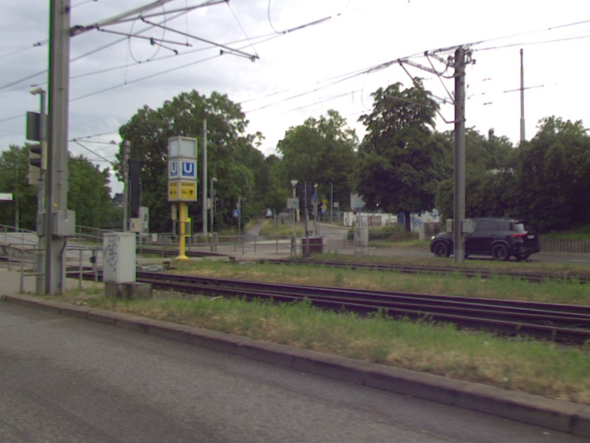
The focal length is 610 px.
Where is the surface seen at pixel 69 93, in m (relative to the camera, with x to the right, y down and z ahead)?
(-4.56, -2.56, 13.31)

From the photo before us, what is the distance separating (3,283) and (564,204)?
971 inches

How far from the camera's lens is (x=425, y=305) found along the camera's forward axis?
36.8 ft

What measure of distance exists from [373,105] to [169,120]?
33991 millimetres

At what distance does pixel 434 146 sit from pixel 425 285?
98.3 ft

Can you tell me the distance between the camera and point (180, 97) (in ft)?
220

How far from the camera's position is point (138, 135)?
65.1 meters

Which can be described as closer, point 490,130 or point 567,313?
point 567,313

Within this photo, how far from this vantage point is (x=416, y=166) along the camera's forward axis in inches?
1732

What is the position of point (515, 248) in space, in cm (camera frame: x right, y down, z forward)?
(884, 107, 2334)

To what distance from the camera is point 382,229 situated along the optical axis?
5093 centimetres

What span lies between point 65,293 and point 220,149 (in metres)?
58.6

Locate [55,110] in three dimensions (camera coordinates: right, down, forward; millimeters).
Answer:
(-4729, -2191, 13093)

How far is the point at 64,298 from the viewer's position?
1220cm

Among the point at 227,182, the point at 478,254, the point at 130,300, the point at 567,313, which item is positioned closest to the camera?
the point at 567,313

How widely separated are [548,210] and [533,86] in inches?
562

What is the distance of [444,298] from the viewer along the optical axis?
11733 millimetres

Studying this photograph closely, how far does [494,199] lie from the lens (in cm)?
3193

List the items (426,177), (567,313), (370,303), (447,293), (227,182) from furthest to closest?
(227,182) → (426,177) → (447,293) → (370,303) → (567,313)

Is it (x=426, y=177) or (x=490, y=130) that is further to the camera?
(x=426, y=177)

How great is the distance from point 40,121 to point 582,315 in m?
11.5

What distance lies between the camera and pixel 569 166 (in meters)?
27.7

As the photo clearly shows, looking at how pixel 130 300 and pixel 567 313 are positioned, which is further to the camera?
pixel 130 300
